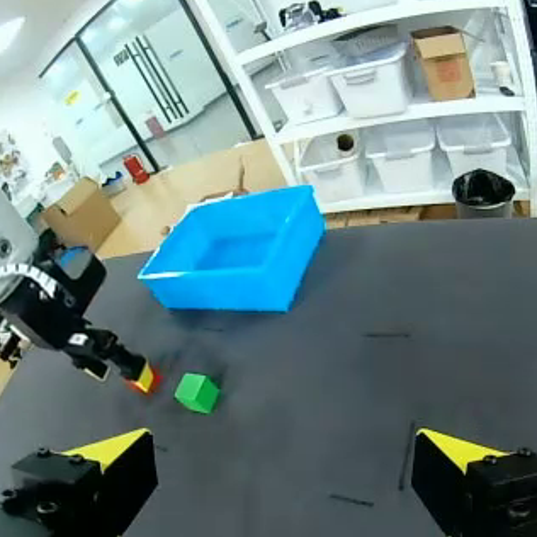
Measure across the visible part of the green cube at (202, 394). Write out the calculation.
True size ≈ 4.7 cm
Opposite edges: (178, 382), (218, 402)
Apparent size = √((218 − 178)² + (402 − 382)²) = 45 px
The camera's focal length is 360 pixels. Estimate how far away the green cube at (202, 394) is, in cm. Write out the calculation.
Distance = focal length × true size ÷ apparent size = 360 × 4.7 ÷ 45 = 37.6 cm
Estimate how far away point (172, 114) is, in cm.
339.2
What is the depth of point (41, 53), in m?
2.83
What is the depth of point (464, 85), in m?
1.03
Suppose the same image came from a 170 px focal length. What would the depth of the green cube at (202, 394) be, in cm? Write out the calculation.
Distance = focal length × true size ÷ apparent size = 170 × 4.7 ÷ 45 = 17.8 cm
